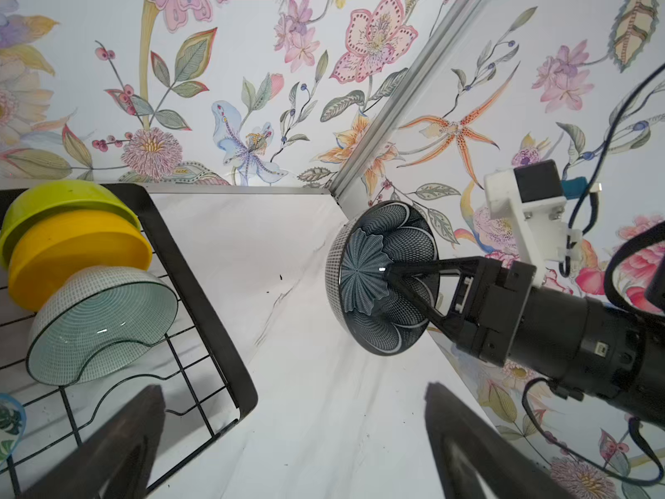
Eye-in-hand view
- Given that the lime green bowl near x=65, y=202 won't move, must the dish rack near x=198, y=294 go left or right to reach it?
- left
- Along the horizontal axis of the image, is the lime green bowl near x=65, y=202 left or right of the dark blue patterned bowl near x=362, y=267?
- left
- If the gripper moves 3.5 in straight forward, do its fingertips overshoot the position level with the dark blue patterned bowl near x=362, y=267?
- no
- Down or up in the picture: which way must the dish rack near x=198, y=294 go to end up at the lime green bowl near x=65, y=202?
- up
